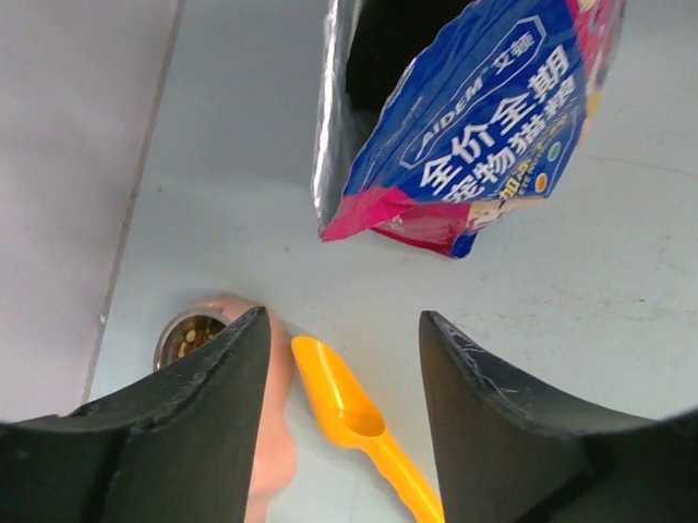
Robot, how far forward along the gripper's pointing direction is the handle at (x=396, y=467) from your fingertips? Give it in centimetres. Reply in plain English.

Ignoring sideways offset, the handle at (x=396, y=467) is ahead of the fingertips along the tool axis by 4.2 cm.

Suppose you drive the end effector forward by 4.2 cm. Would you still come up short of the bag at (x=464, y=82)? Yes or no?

Yes.

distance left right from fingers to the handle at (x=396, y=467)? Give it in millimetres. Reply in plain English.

The sideways correction needed to align the end effector with the handle at (x=396, y=467) is 47 mm right.

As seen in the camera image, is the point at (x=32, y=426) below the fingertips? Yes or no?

Yes.

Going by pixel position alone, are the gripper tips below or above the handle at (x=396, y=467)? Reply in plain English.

The gripper tips appear above the handle at (x=396, y=467) in the picture.

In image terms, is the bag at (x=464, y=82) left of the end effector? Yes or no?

No.

